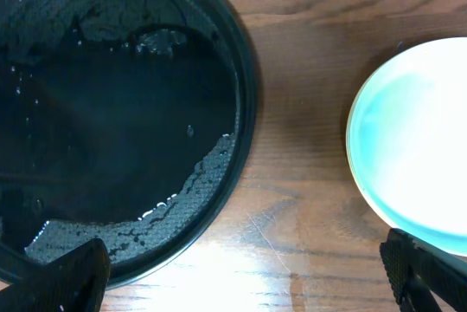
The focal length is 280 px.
Quick one: in the hand's frame, is the round black tray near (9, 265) up or down from the tool line, and how far? Measure in metres.
down 0.145
What's the distance from my viewpoint to the round black tray? Measure in metres.
0.278
Which side would I find the round black tray on relative to my fingers, left or right?
left
